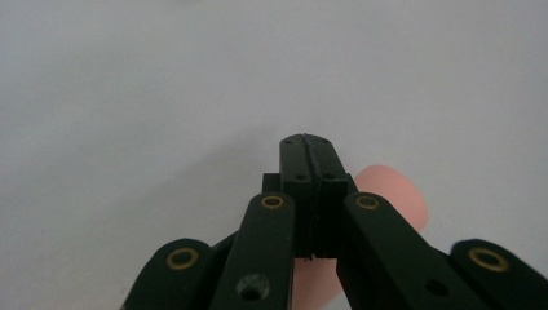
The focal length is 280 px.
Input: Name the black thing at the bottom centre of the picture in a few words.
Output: a robot gripper with closed jaws
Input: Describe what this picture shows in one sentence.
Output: A black gripper with brass-coloured rings at its joints is held over a plain pale surface, with a smooth, rounded pink object partly hidden beneath it.
Input: What's the range from the camera to the white table cover near 129,97, in millimeters?
Output: 122 mm
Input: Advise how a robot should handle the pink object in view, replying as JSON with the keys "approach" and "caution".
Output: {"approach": "Open the jaws, line them up on either side of the pink object, and close slowly until it is held.", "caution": "It is partly hidden by the gripper, so check its shape first and use light force in case it is soft."}
